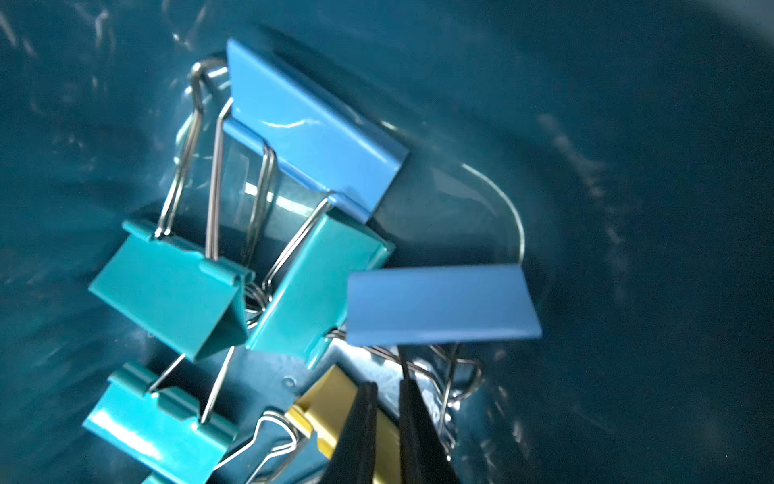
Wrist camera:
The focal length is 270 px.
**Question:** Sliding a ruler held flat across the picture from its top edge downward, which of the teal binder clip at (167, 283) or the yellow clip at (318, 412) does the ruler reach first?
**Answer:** the teal binder clip

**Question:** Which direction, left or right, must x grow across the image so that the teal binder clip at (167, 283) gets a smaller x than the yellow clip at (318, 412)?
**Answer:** right

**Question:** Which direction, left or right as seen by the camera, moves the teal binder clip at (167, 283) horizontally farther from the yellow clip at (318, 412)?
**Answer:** left

